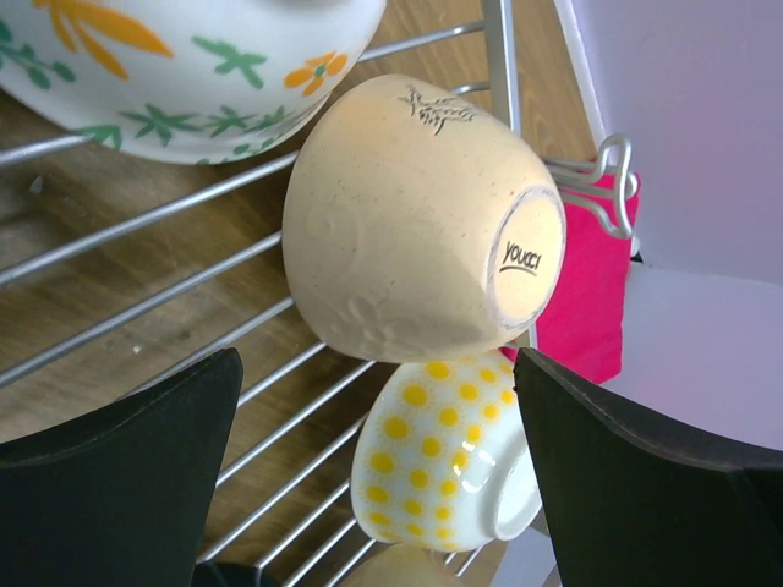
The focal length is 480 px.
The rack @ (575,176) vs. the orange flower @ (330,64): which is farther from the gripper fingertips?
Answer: The rack.
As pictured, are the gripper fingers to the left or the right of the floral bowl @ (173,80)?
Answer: Right.
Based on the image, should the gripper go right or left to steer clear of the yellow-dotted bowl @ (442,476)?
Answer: Left.
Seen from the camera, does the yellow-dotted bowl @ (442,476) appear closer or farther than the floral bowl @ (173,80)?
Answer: Farther.
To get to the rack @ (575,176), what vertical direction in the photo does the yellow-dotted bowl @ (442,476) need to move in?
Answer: Up.
